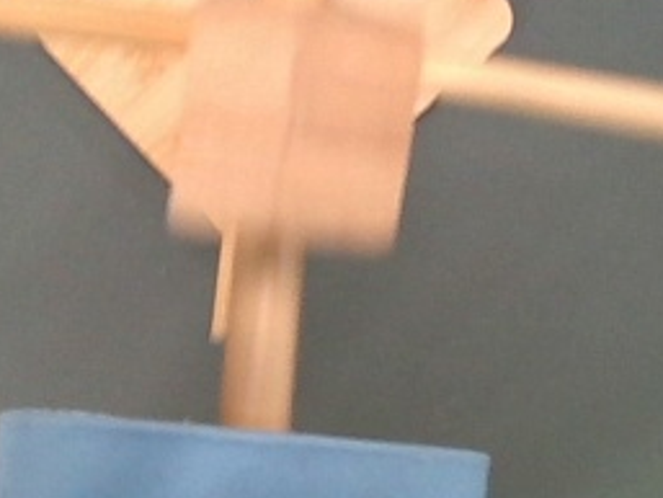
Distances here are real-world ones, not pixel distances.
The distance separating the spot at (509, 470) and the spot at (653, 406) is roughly 77 mm.
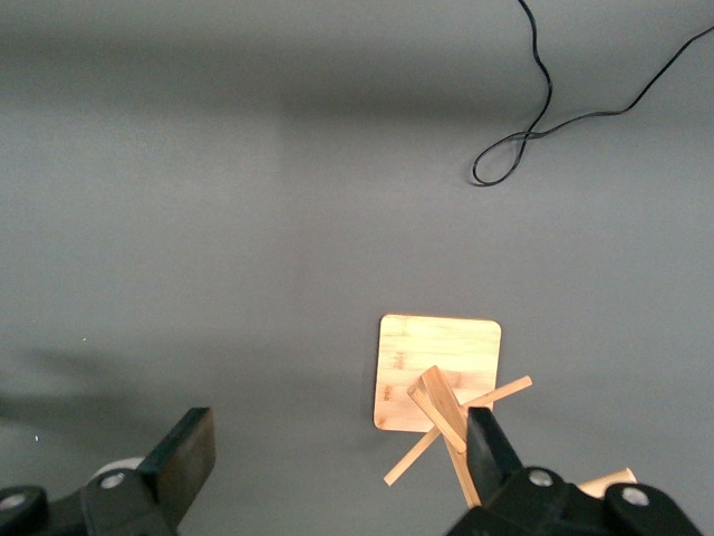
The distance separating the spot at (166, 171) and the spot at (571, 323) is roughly 577 mm.
